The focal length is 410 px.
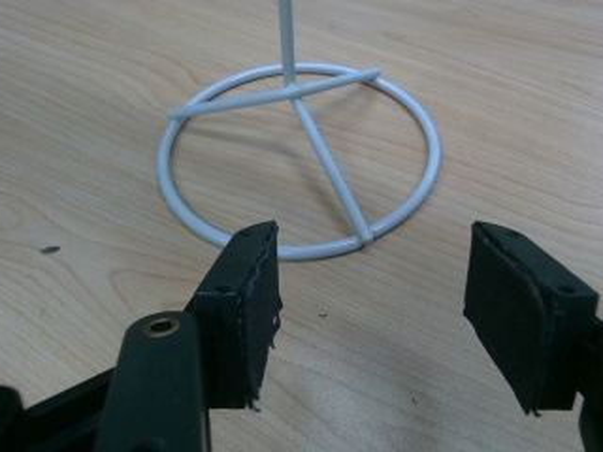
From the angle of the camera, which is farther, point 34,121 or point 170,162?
point 34,121

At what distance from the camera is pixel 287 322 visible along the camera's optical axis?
148mm

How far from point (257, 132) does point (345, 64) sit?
0.079m

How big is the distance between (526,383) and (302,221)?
0.377ft

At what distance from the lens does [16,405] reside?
0.190 ft

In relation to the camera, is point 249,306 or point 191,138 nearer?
point 249,306

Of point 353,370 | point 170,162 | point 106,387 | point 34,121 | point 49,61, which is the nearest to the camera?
point 106,387

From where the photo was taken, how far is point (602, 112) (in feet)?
0.689

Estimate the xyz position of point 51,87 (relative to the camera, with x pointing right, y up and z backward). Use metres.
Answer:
(-0.143, 0.080, -0.248)

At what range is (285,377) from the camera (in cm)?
13.7

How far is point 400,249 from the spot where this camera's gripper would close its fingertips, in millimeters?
57

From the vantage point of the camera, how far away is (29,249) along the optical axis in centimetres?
17.7

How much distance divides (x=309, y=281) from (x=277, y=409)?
47 mm

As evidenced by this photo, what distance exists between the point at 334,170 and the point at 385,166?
3.4 cm

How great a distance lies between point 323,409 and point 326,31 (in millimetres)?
239

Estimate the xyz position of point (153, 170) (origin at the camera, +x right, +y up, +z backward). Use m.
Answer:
(-0.069, 0.026, -0.201)

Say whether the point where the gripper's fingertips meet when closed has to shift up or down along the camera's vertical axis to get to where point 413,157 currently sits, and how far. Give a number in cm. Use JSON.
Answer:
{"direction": "up", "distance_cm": 4.0}

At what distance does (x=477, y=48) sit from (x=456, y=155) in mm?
107

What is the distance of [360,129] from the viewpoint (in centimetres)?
21.1

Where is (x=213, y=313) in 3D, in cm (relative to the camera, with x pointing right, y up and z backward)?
(-1.5, -1.5, -7.1)

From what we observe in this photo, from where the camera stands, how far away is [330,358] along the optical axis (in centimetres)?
13.9

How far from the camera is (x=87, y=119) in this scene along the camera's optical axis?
0.227 metres

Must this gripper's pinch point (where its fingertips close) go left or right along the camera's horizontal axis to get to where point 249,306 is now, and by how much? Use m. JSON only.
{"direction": "left", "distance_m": 0.028}

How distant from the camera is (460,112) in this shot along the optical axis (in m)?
0.216

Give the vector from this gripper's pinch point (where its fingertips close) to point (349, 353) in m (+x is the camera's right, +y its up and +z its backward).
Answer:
(-0.002, -0.037, -0.029)

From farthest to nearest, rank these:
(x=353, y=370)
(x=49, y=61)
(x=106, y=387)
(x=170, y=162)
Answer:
1. (x=49, y=61)
2. (x=170, y=162)
3. (x=353, y=370)
4. (x=106, y=387)

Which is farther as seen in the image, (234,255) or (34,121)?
(34,121)
